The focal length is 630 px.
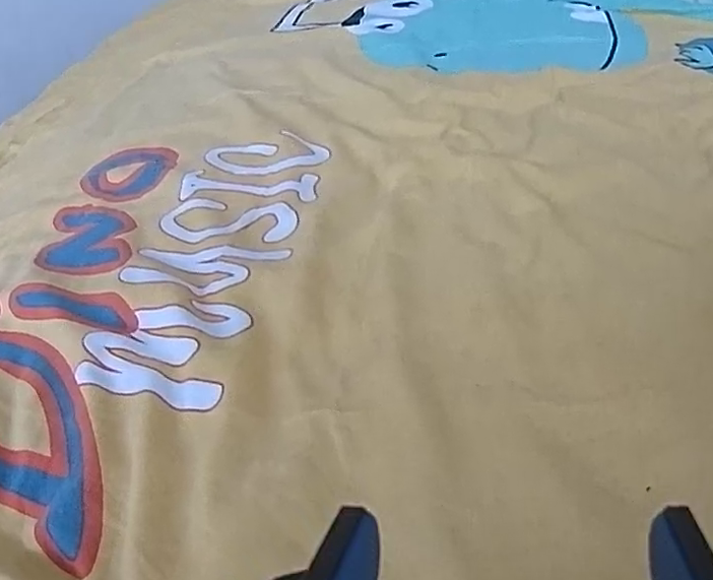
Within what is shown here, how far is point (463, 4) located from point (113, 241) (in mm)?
526

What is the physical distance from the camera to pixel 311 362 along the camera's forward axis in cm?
32.3

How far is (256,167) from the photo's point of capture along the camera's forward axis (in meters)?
0.493

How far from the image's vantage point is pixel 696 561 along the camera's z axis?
0.081m

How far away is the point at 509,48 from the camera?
60.1 centimetres

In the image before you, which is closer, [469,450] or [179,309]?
[469,450]

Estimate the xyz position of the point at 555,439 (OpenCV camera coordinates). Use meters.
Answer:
(0.087, 0.066, 0.261)

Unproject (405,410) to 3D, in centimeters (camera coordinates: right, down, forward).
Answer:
(2.2, 5.6, 28.9)

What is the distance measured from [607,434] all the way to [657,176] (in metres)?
0.230

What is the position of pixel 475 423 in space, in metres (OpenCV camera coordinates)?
(0.054, 0.060, 0.275)

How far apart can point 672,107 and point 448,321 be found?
31.2 cm

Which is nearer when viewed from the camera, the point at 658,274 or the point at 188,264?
the point at 658,274

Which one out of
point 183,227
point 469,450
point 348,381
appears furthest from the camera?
point 183,227

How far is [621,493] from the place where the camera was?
9.19 inches

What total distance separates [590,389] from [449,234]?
0.146 meters

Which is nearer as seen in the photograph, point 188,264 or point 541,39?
point 188,264

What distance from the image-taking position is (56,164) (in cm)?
61.2

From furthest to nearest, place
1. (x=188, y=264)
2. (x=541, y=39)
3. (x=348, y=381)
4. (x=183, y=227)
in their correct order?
(x=541, y=39) → (x=183, y=227) → (x=188, y=264) → (x=348, y=381)

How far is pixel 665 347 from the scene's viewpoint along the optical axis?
0.945 ft

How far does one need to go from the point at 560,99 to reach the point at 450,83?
0.105m

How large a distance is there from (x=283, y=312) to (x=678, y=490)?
0.229 m

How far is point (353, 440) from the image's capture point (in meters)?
0.281

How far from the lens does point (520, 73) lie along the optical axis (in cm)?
54.7
